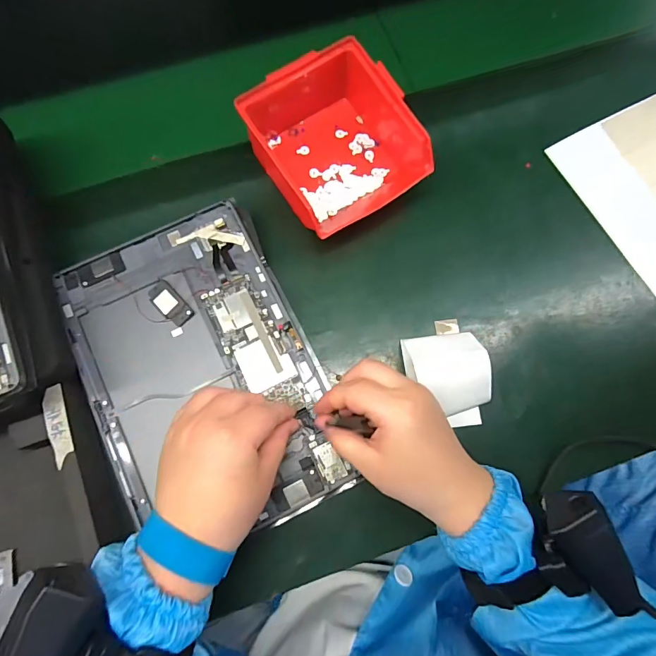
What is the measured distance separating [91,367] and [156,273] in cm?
9.1

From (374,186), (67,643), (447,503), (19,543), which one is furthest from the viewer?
(374,186)

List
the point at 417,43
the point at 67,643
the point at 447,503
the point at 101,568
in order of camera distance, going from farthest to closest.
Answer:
the point at 417,43 > the point at 447,503 > the point at 101,568 > the point at 67,643

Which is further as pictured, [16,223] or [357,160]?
[357,160]

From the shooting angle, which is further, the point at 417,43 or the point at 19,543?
the point at 417,43

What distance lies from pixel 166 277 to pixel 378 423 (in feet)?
0.705

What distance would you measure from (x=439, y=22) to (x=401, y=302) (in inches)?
13.16

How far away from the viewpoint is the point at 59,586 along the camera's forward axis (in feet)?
0.630

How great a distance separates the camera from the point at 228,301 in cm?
34.0

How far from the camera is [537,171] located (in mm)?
402

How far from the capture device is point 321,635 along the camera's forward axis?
354 mm

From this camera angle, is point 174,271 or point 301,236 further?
point 301,236

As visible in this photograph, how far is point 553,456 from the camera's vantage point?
0.340 meters

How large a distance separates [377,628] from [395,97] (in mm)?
451

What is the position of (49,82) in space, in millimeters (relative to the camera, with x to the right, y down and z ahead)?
(-343, -301, 503)

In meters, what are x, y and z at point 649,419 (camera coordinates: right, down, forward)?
(0.277, 0.079, 0.352)

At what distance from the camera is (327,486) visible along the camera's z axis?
0.307 metres

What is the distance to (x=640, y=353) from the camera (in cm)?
36.1

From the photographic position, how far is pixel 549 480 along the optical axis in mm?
332

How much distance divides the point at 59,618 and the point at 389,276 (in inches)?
12.50

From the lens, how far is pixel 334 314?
36.4 centimetres

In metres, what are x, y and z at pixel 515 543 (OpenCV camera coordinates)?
(0.113, 0.130, 0.247)

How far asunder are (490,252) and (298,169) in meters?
0.198
